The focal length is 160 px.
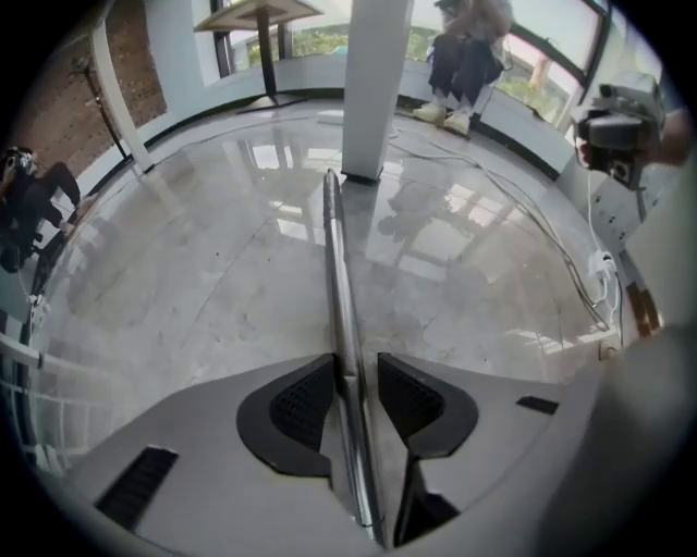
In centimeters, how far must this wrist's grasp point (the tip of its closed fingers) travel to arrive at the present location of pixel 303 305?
6.5

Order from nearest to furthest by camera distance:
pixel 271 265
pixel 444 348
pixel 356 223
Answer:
pixel 444 348 → pixel 271 265 → pixel 356 223

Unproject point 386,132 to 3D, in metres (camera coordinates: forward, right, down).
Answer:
(0.151, 0.040, -0.171)

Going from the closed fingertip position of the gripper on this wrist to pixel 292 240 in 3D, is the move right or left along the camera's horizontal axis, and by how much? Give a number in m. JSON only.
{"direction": "left", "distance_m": 0.071}

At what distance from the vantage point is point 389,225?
0.181 metres

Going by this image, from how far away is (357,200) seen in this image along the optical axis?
0.200 metres

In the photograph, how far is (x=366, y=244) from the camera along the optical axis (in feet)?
0.550

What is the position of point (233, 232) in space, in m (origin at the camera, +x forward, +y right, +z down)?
(0.177, -0.147, -0.059)

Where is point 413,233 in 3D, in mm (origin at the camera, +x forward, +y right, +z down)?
(177, 71, -53)

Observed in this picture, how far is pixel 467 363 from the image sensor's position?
11.5 cm

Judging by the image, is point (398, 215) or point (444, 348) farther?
point (398, 215)

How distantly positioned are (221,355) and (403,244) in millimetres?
206

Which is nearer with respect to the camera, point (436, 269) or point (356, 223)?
point (436, 269)

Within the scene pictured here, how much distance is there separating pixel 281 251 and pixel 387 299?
11.6 cm

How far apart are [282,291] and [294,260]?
3.3 centimetres

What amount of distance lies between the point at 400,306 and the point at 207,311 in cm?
18.5

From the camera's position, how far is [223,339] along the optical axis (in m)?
0.121

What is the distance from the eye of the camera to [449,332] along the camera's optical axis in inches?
5.05

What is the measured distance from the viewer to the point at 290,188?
21.0 centimetres

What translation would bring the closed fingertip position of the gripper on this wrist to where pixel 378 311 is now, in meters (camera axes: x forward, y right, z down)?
(0.026, 0.015, -0.026)

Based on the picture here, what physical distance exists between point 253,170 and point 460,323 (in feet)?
1.270

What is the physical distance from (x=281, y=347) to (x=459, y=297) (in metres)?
0.167

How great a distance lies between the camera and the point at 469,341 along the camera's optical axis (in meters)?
0.124

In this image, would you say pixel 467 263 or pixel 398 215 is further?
pixel 398 215

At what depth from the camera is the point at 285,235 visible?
172mm

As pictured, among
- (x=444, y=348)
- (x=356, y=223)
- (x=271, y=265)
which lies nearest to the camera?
(x=444, y=348)
